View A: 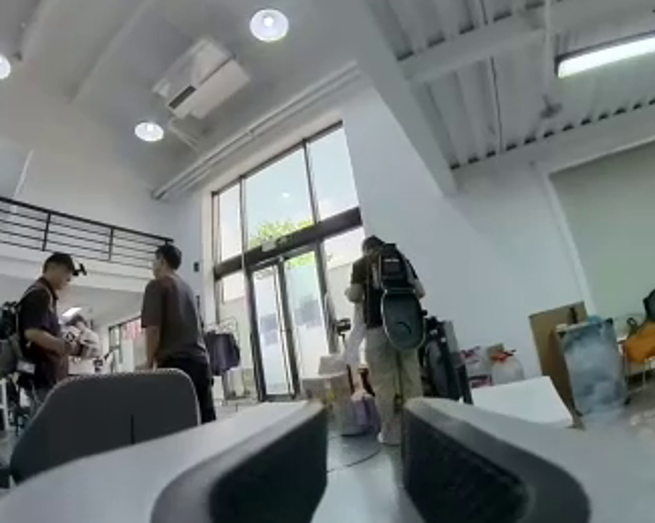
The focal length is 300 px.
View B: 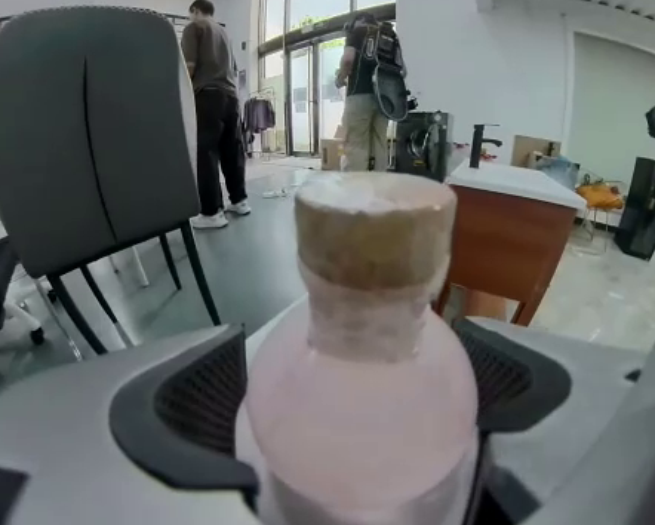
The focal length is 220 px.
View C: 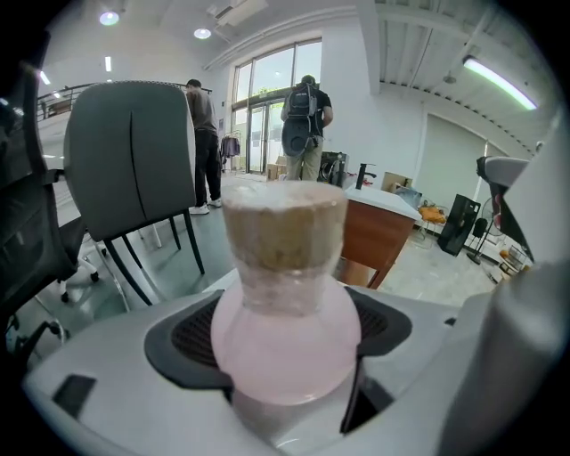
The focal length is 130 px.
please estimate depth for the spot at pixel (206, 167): 131 cm, roughly.
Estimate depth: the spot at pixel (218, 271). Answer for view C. 76 cm or so.
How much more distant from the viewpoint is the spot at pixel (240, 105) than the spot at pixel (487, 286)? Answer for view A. The gap is 233 cm.
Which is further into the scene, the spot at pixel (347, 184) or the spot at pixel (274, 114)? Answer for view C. The spot at pixel (274, 114), by depth.
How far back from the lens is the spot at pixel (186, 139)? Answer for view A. The camera is 560 cm from the spot at pixel (186, 139).
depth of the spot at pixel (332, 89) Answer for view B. That's 340 cm.
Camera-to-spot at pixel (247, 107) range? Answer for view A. Close to 547 cm.
